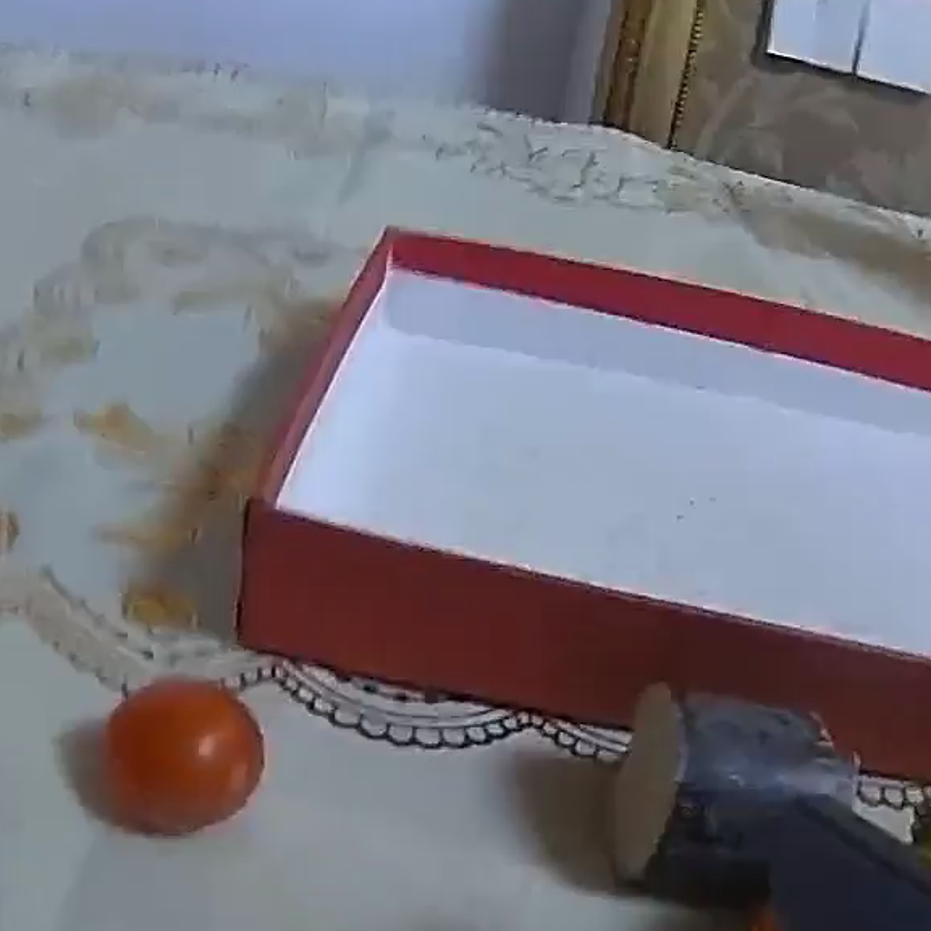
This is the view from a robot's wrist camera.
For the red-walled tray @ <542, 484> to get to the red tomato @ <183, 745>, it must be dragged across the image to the left.
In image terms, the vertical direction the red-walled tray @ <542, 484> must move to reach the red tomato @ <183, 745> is down.
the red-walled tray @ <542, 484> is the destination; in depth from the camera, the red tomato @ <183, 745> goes farther
